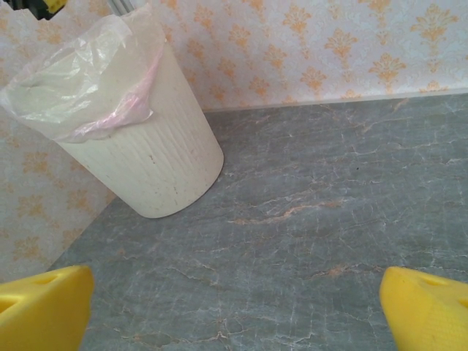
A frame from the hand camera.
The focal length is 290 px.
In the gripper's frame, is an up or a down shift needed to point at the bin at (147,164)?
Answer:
down
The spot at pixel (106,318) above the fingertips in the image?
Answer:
no
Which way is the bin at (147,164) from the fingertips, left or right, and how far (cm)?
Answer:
14 cm to the left
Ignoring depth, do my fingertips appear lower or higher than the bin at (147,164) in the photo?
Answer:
lower
